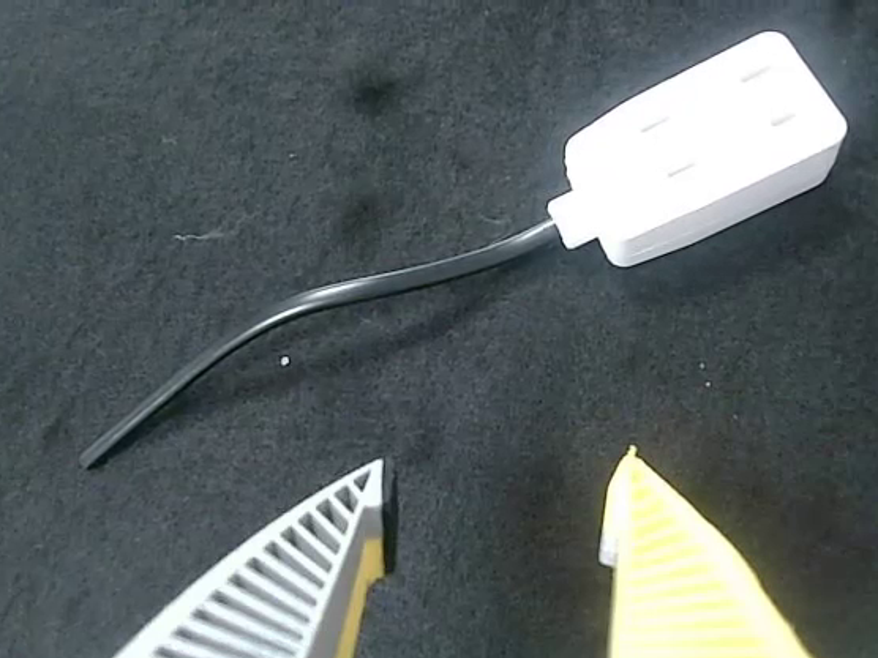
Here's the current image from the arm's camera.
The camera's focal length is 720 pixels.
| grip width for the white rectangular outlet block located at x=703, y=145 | 3 cm. |
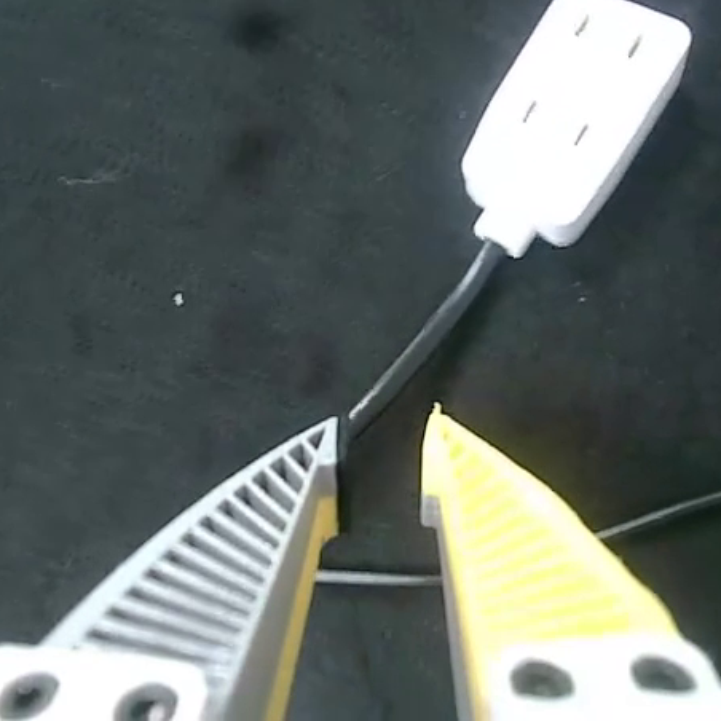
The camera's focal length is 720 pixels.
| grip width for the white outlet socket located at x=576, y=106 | 3 cm. |
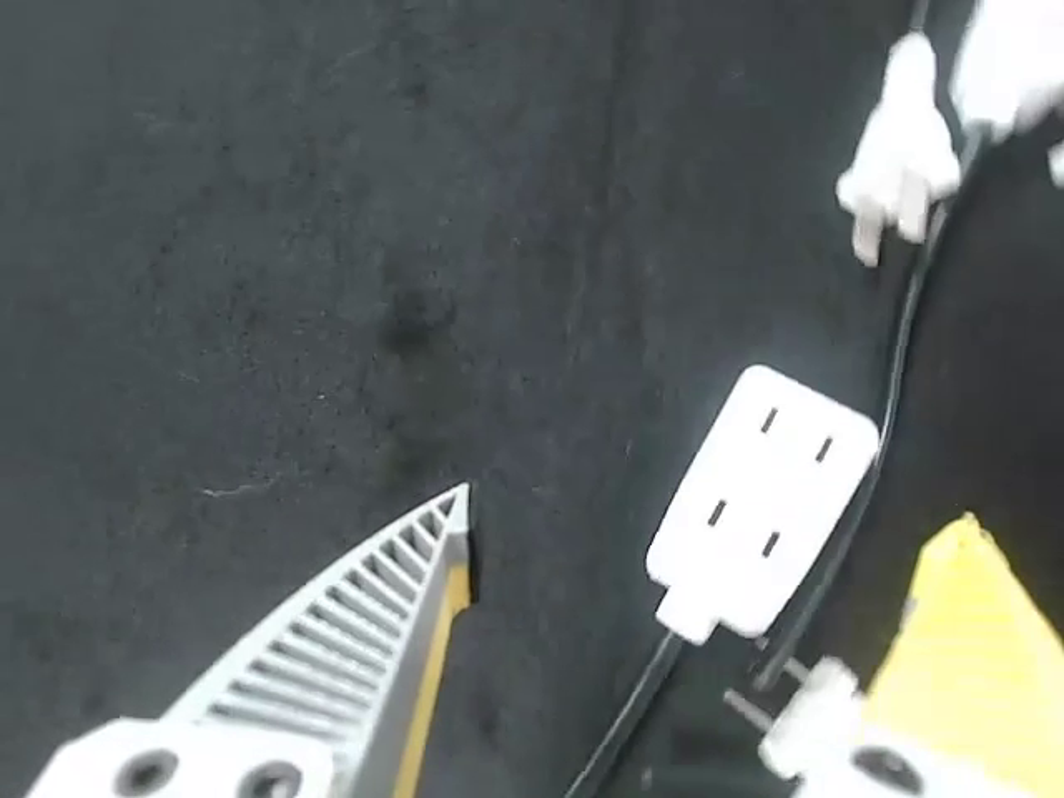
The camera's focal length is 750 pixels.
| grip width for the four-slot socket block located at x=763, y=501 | 3 cm. |
